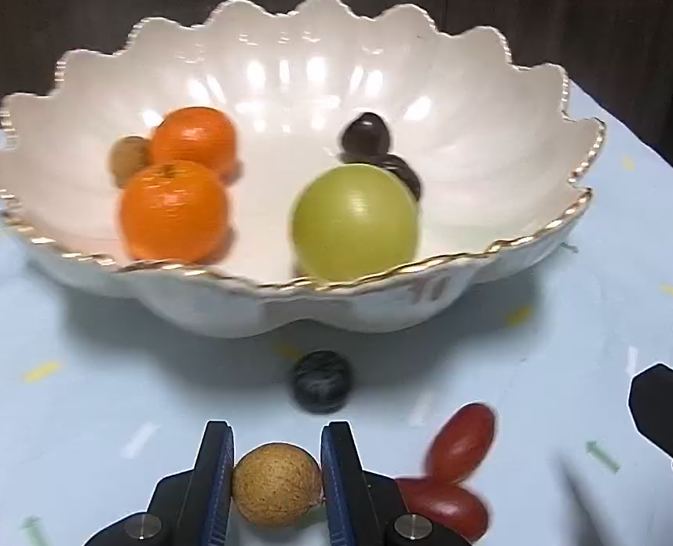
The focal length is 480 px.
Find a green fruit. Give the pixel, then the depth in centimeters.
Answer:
[353,225], 16.0 centimeters

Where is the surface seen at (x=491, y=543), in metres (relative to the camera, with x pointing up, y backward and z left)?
(-0.080, -0.125, -0.050)

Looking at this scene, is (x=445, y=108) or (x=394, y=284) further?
(x=445, y=108)

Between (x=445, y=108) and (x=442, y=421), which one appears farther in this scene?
(x=445, y=108)

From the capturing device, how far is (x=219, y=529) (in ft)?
0.264

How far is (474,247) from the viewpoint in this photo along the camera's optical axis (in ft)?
0.647

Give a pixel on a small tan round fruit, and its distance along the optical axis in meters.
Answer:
[276, 482], 0.104 meters

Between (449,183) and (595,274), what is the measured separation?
0.089 metres

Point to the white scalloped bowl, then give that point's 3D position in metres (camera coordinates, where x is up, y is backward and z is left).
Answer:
(510, 252), at (0.007, -0.139, -0.052)

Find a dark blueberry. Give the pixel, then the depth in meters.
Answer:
(322, 382), 0.153 meters

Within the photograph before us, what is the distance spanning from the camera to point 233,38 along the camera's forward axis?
0.299 metres

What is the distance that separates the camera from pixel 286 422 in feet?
0.504

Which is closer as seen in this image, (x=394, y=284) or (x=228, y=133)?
(x=394, y=284)

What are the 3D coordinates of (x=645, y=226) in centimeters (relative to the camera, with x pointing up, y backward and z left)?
(3.0, -23.6, -17.8)

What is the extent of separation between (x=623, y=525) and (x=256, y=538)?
122mm

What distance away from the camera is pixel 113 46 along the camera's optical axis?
1.443ft

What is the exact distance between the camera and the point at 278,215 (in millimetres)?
226

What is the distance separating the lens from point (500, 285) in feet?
0.663

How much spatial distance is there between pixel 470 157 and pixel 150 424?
21.0 centimetres

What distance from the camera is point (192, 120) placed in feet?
0.725

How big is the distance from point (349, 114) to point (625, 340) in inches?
8.25
